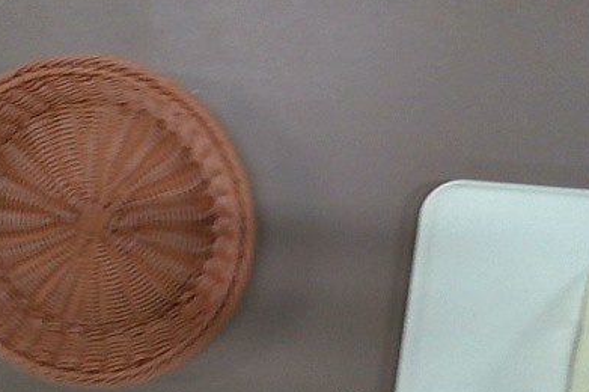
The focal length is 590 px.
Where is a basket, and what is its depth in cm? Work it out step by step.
Location: (91, 228)
Opposite edges: (89, 56), (89, 385)
Size in the image = 385 - 56 = 329 px
True size ≈ 28.9 cm
Distance = focal length × true size / size in the image = 590 × 28.9 / 329 = 51.8 cm
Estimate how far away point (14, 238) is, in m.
0.557
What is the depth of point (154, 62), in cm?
53.0
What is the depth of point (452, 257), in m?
0.540
